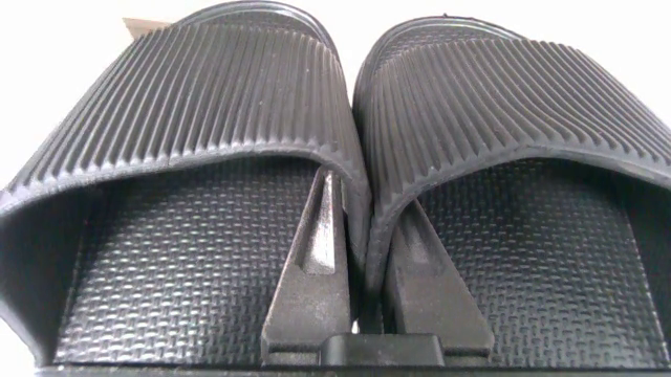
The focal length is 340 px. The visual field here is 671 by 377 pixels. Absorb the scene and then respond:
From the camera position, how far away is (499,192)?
0.121 m

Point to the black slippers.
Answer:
(210, 136)
